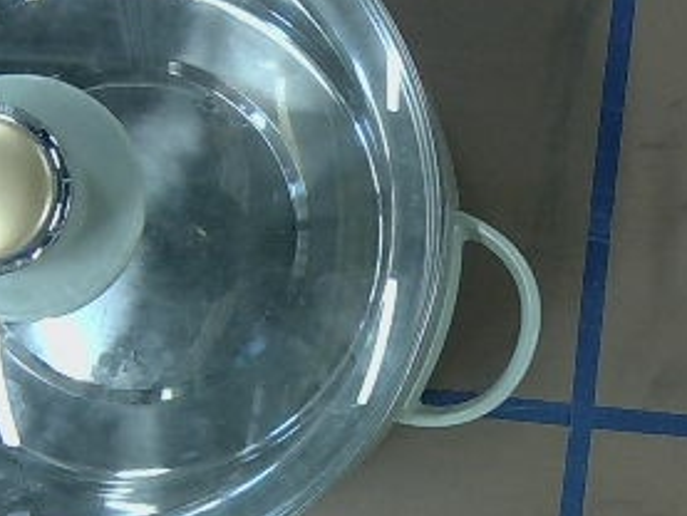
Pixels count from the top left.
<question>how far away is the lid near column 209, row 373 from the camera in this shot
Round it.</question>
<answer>I'd say 43 cm.</answer>
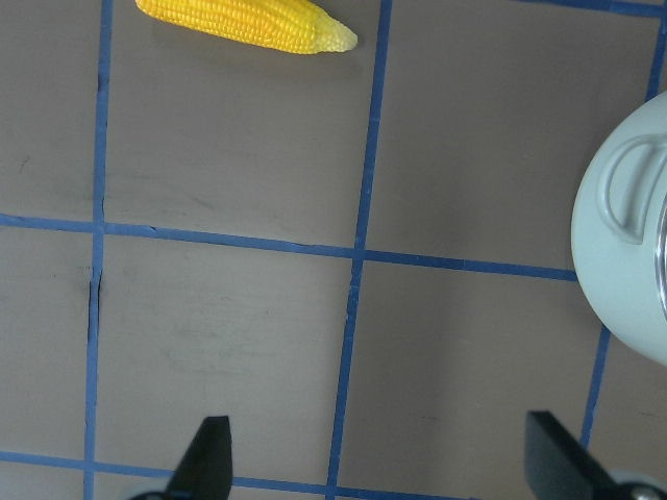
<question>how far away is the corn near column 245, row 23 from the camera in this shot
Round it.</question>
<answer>I'd say 38 cm.</answer>
